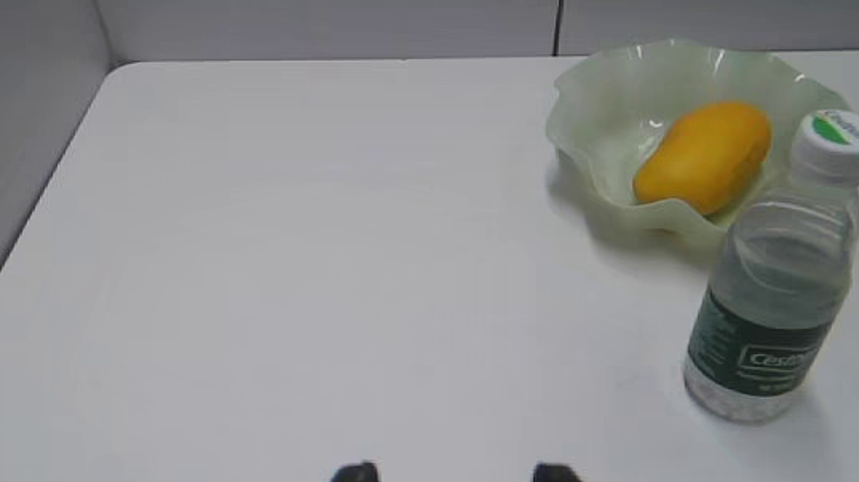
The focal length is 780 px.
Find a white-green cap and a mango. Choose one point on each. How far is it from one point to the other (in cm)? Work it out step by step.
White-green cap: pixel (837, 141), depth ~ 31.2 cm
Mango: pixel (709, 157), depth ~ 50.9 cm
Difference in the image plane ~ 3.8 cm
Depth difference = 50.9 - 31.2 = 19.7 cm
Distance = sqrt(difference in the image plane**2 + depth difference**2) = sqrt(3.8**2 + 19.7**2) = 20.1 cm
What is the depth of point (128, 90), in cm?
66.3
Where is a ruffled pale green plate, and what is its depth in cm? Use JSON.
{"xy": [620, 96], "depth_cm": 59.9}
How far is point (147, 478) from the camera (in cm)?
39.9
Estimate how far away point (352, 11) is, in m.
0.67
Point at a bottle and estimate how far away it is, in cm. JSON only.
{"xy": [783, 268], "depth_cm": 34.9}
